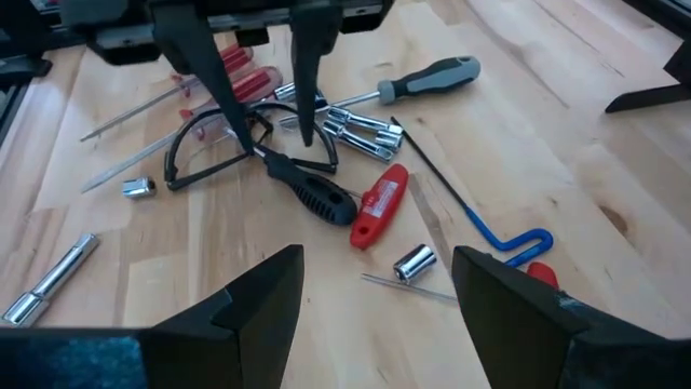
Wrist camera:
I want to know the distance between the gripper fingertips and the ribbed handle near column 320, row 202. In metres, please.
0.154
Shift needed to aim at the grey-handled screwdriver near column 433, row 80, excluding any forward motion? In metres, please.
right 0.072 / up 0.043
